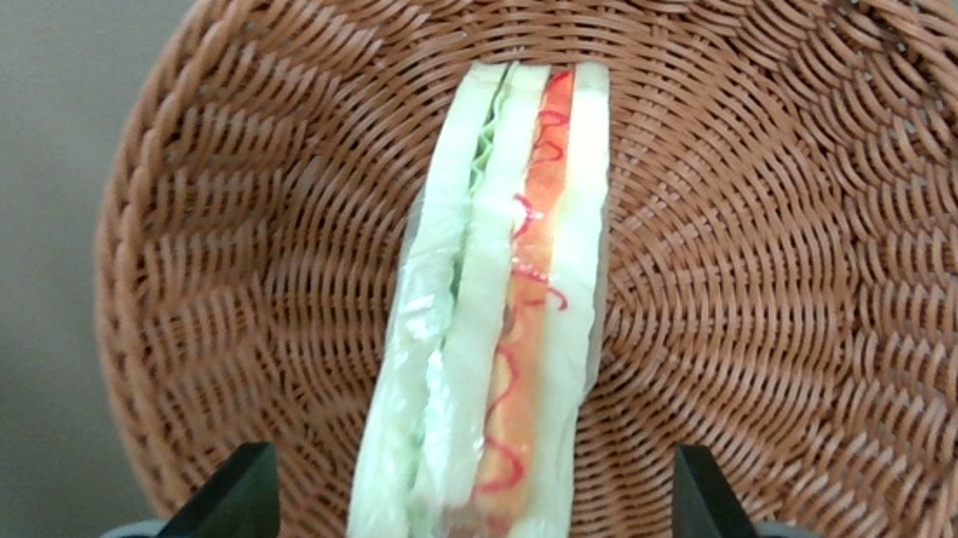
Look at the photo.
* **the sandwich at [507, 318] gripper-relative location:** 1 centimetre right, 3 centimetres up, 0 centimetres forward.
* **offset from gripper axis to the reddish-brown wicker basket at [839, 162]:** 12 centimetres right, 7 centimetres up.
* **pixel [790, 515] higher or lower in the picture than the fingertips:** Lower.
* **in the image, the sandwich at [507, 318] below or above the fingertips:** Above.
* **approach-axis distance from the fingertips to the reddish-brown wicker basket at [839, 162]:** 8 centimetres.
